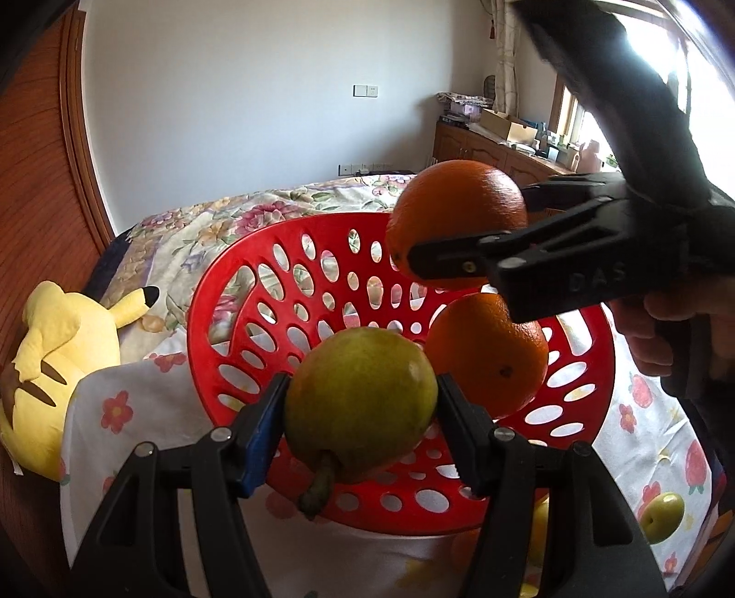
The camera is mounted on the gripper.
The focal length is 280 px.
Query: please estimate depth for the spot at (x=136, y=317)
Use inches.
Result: About 18.7 inches.
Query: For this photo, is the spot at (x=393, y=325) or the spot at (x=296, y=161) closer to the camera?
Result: The spot at (x=393, y=325), I think.
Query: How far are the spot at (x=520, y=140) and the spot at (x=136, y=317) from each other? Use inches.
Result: Somewhere around 74.2 inches.
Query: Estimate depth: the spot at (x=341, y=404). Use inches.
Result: About 3.3 inches.
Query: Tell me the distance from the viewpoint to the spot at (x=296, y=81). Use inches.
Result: Somewhere near 50.8 inches.
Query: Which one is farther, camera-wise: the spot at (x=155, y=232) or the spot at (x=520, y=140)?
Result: The spot at (x=520, y=140) is more distant.
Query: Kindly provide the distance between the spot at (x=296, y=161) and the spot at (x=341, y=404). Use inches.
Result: It comes to 76.3 inches.
